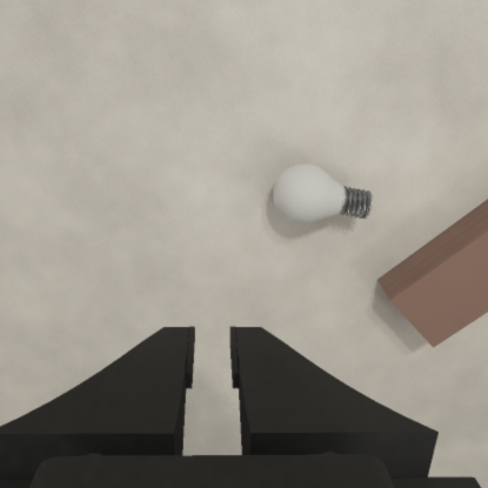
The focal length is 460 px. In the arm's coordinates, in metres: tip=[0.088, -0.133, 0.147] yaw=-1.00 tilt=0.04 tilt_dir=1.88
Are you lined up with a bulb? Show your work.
Bulb: pixel (318, 195)
Spot straight below the gripper: (221, 194)
Offset right in the image ≈ 0.043 m
Offset up in the image ≈ 0.008 m
Image right, in the arm's axes = (cos(yaw), sin(yaw)) = (cos(-1.00), sin(-1.00)) = (0.540, -0.841)
Image up, in the arm's axes = (-sin(yaw), cos(yaw)) = (0.841, 0.540)
Move = offset right × image right + offset up × image up = 0.043 × (0.540, -0.841) + 0.008 × (0.841, 0.540) = (0.030, -0.032) m
Goal = tip + move = (0.088, -0.133) + (0.030, -0.032) = (0.118, -0.165) m
Distance to move = √(0.030² + (-0.032)²) = 0.044 m
Lined up (within 0.02 m)? 0.044 ≥ 0.02, so no
